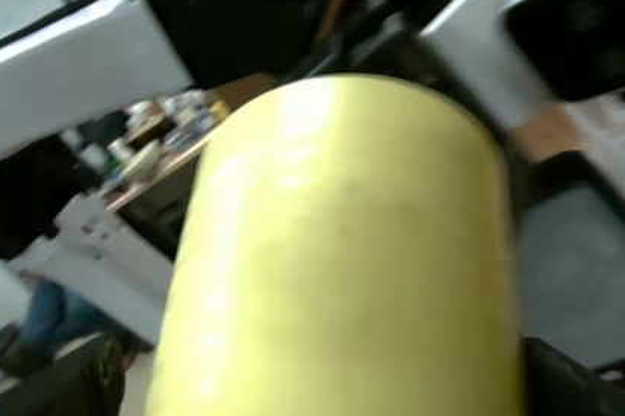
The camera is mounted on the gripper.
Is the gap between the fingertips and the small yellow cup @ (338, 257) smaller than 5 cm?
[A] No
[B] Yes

B

